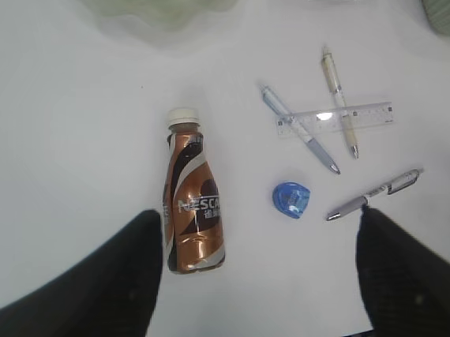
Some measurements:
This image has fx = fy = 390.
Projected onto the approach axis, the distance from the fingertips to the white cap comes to 28.0 centimeters.
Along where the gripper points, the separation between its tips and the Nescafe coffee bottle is 22.0 centimeters.
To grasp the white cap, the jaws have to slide left.
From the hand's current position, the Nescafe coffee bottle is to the left.
